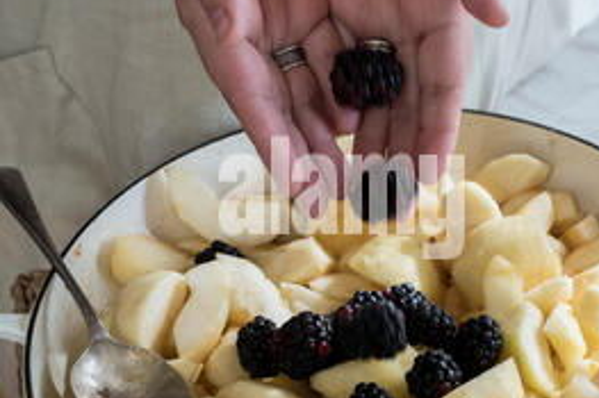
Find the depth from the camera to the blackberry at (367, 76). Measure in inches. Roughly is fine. The depth is 32 inches.
